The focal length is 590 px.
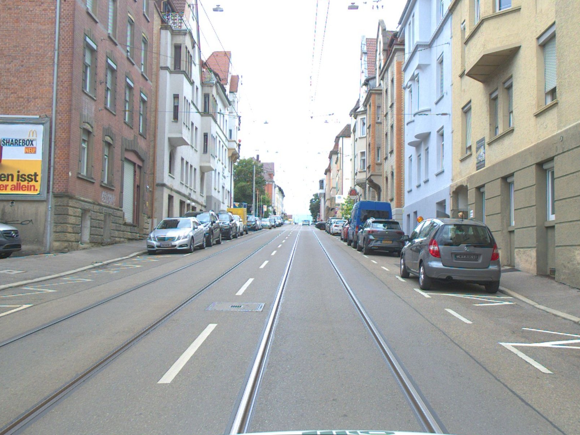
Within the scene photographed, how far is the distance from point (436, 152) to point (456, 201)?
14.1 ft

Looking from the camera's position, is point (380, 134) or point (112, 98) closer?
point (112, 98)

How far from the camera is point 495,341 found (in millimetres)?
7440

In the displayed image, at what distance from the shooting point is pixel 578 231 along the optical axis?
1283cm

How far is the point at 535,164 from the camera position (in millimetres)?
15407

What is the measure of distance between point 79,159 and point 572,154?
17.7m

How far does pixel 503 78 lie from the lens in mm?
18132

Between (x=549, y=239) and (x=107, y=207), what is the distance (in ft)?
61.1

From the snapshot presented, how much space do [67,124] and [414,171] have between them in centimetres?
1865

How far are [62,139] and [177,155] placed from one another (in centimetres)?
1843

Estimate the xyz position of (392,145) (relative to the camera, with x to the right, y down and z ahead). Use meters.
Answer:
(7.33, -4.91, 41.51)

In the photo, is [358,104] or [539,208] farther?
[358,104]

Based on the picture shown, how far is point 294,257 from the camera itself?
2249cm

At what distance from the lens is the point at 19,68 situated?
72.4 ft

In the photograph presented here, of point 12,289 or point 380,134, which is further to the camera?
point 380,134

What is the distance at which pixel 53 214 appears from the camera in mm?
22148

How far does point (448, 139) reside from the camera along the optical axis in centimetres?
2495

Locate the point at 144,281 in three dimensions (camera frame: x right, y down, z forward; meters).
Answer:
(-3.31, 1.39, 13.57)

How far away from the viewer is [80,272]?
17297mm

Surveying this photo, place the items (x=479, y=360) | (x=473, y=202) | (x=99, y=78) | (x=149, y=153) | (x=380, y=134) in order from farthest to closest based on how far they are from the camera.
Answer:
1. (x=380, y=134)
2. (x=149, y=153)
3. (x=99, y=78)
4. (x=473, y=202)
5. (x=479, y=360)

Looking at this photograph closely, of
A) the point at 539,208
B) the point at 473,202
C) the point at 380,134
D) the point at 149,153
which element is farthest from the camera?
the point at 380,134

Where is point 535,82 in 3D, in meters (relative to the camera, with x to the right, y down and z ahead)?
(6.65, -3.49, 15.55)

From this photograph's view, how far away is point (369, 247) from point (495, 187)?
7.52 m
